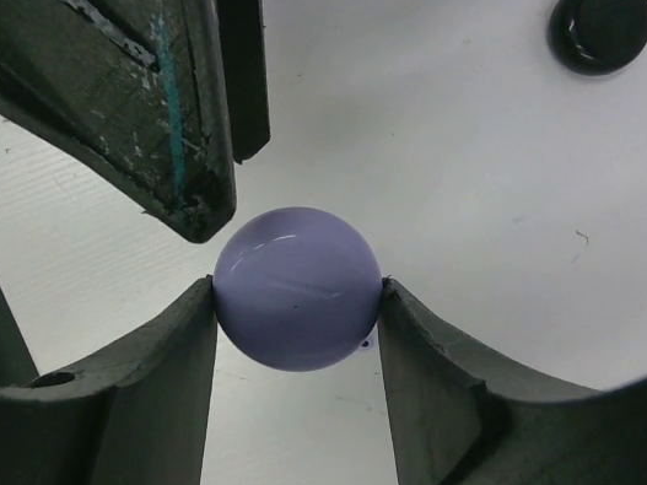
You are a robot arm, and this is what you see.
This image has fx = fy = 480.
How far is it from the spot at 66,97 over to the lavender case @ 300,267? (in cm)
About 6.8 centimeters
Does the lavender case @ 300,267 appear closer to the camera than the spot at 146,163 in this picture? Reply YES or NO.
NO
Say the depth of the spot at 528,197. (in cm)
About 26.4 centimeters
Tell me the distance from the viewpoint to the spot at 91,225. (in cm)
About 24.9 centimeters
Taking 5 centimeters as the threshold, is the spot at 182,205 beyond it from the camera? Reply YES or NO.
YES
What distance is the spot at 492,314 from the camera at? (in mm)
About 269 millimeters
